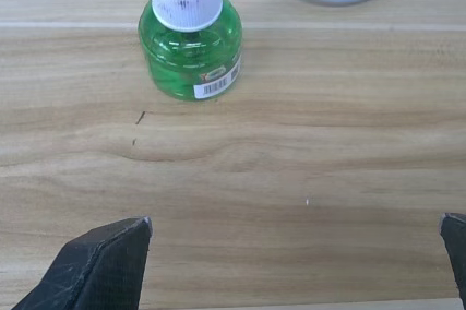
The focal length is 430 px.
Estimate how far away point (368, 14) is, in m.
0.226
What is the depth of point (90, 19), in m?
0.218
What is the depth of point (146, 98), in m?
0.204
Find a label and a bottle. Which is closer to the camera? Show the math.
Label: at (210, 90), depth: about 20.0 cm
Bottle: at (190, 27), depth: about 17.0 cm
Compare the depths: 17.0 < 20.0
Closer to the camera: bottle
